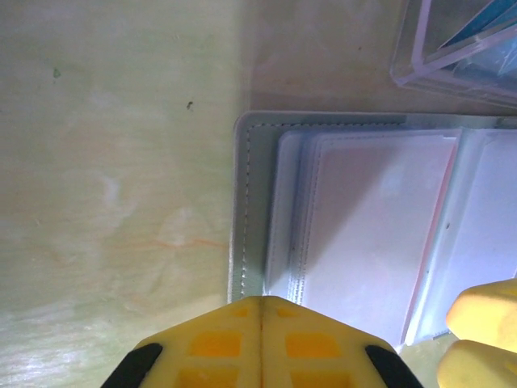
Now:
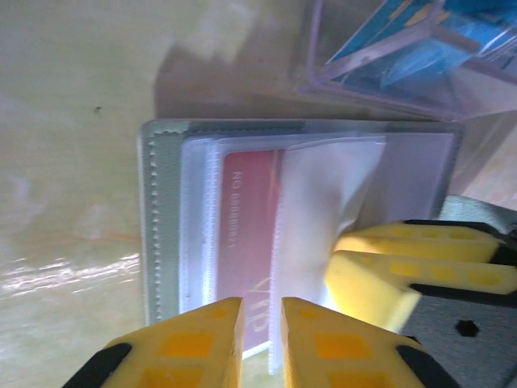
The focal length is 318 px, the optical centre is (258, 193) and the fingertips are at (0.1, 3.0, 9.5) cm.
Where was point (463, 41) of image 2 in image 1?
out of view
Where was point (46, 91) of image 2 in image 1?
[139, 86]
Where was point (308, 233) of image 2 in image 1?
[406, 241]
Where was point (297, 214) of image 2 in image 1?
[396, 220]
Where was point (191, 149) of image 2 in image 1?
[287, 144]
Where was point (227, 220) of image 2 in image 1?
[320, 225]
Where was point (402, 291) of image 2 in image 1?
out of view
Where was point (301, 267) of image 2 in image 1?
[393, 279]
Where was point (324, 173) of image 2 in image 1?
[426, 174]
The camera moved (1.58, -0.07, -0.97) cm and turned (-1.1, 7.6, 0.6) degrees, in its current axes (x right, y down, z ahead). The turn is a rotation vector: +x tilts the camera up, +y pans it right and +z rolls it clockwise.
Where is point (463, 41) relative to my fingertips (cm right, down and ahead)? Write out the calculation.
Same point in image 1: out of view, so can't triangulate
Estimated depth ≈ 7.7 cm
Right of the camera = (x - centre x) · depth / focal length = (463 - 258) · 7.7 / 318 = 5.0 cm
Down from the camera = (y - centre y) · depth / focal length = (41 - 193) · 7.7 / 318 = -3.7 cm
Offset = (right, down, depth) - fingertips = (5.0, -3.7, 7.7) - (0.1, 3.0, 9.5) = (4.9, -6.7, -1.8) cm
Between the fingers? no
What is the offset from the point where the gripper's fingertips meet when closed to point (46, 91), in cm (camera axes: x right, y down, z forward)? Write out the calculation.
Same point in image 1: (139, 86)
Lens distortion: small
Without the rotation = (139, 86) rotated by (1.1, -7.6, -0.6) degrees = (86, 74)
Disparity in x = 86 - 46 = 40 px
Pixels from centre = 86 - 258 = -172 px
Depth = (focal length · move right - pixels from centre · move ahead) / disparity = (318 · 1.58 - (-172) · (-0.97)) / 40 = (502.44 - 166.84) / 40 = 335.6 / 40 = 8.4 cm
Right of the camera = (x - centre x) · depth / focal length = (46 - 258) · 8.4 / 318 = -5.6 cm
Down from the camera = (y - centre y) · depth / focal length = (91 - 193) · 8.4 / 318 = -2.7 cm
Offset = (right, down, depth) - fingertips = (-5.6, -2.7, 8.4) - (0.1, 3.0, 9.5) = (-5.7, -5.7, -1.1) cm
Between the fingers? no
